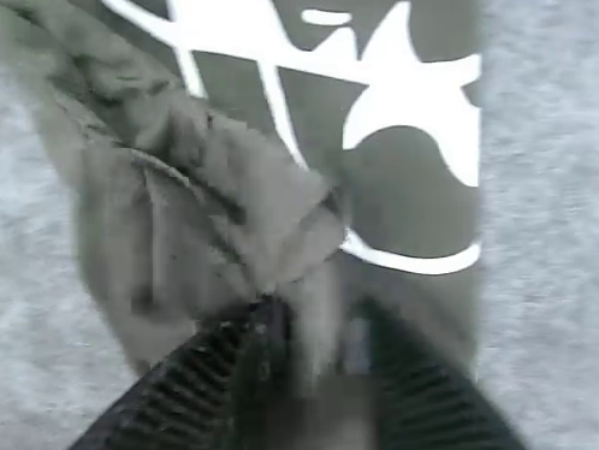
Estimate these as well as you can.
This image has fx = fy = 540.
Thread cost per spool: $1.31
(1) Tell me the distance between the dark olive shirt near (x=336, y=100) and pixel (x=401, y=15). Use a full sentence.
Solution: A string stretched from the dark olive shirt near (x=336, y=100) to pixel (x=401, y=15) would measure 1.0 in.
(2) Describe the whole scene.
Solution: A dark olive-grey cloth with bold white lettering or graphics lies on a pale, mottled surface. Two black ridged gripper fingers reach in from the bottom and meet a bunched, creased part of the cloth. The image is somewhat blurry.
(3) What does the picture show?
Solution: A black ridged gripper is at a crumpled section of dark cloth with a white print, on a light grey surface.
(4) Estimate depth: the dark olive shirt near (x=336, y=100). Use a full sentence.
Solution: In camera coordinates, the dark olive shirt near (x=336, y=100) has a depth of 5.6 in.
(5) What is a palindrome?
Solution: A palindrome is a word or phrase that reads the same forwards and backwards.
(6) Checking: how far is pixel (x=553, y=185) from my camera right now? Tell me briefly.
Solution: The depth at pixel (x=553, y=185) is 5.8 in.
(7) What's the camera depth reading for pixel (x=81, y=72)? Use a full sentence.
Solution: Seen from the camera, pixel (x=81, y=72) lies at a depth of 5.7 in.
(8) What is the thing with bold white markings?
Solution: A dark olive-grey piece of cloth
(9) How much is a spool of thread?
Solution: A spool of thread costs $1.31.
